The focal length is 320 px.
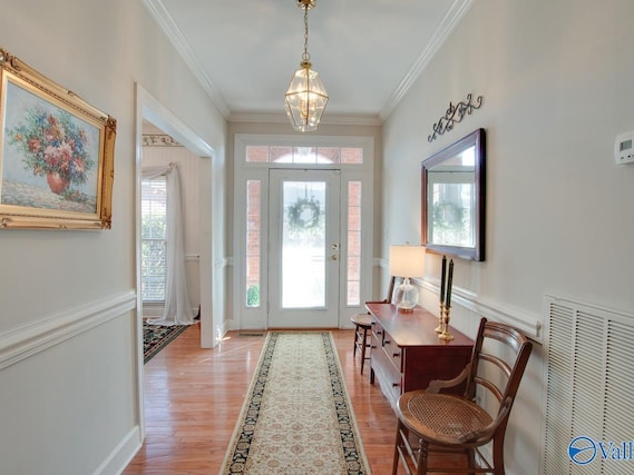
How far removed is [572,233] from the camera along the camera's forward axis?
4.09 feet

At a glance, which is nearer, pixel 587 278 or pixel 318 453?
pixel 587 278

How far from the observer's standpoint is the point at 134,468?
185 centimetres

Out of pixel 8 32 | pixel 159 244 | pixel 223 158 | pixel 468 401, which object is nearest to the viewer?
pixel 8 32

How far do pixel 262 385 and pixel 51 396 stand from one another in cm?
169

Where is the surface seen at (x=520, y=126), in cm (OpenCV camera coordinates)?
(98, -54, 155)

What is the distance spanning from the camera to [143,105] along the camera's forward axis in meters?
2.05

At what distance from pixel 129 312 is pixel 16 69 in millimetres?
1327

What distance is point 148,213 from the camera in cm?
482

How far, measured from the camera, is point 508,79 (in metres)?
1.64

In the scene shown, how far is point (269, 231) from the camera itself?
4.24 m

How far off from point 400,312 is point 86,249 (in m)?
2.12

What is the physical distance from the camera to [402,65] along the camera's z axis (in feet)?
9.53

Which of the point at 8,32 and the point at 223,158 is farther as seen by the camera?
the point at 223,158

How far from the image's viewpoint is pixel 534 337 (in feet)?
4.70

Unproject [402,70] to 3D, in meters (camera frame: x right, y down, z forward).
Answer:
(0.80, -1.56, 3.00)

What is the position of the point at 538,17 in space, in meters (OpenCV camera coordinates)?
(0.98, -0.98, 1.42)

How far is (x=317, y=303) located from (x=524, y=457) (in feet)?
9.84

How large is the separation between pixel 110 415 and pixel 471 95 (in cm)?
280

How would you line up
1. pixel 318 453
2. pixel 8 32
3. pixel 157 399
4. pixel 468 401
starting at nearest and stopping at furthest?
pixel 8 32 < pixel 468 401 < pixel 318 453 < pixel 157 399

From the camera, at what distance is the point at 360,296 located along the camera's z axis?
4354 mm

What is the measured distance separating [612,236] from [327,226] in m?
3.31

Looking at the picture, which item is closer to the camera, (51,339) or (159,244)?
(51,339)
